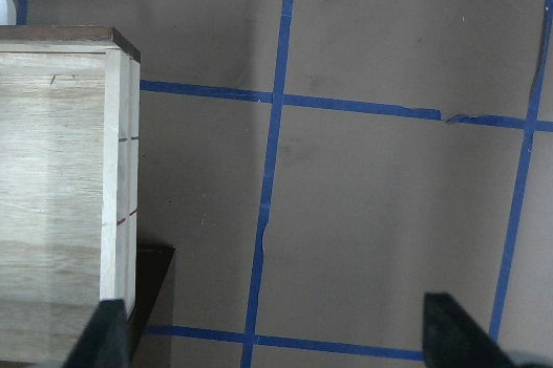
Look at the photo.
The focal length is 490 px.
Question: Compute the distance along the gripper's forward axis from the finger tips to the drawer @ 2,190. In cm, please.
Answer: roughly 18.5 cm

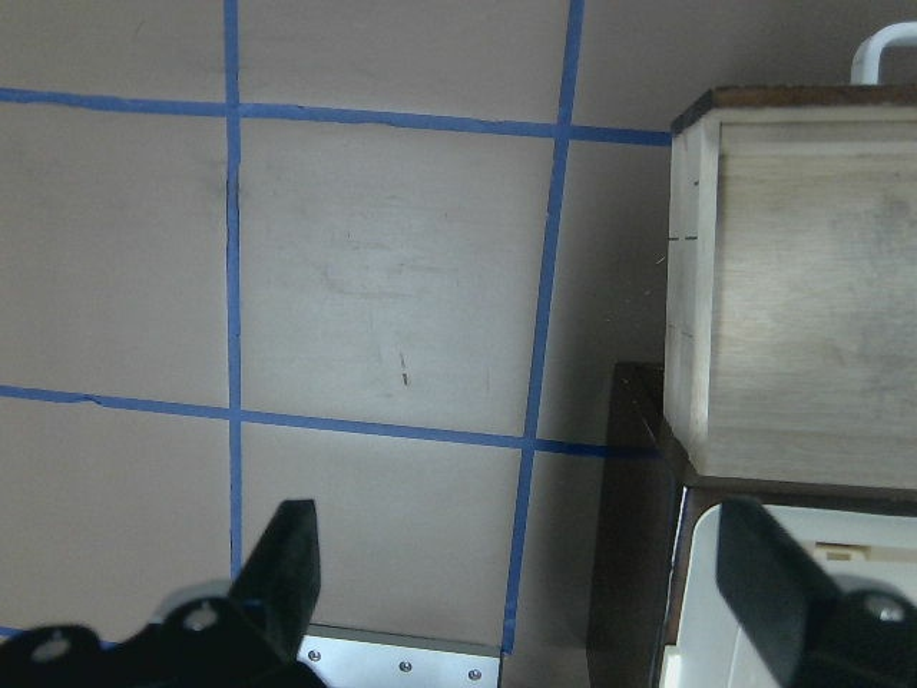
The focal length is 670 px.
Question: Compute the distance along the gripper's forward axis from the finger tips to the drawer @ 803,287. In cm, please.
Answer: roughly 22.2 cm

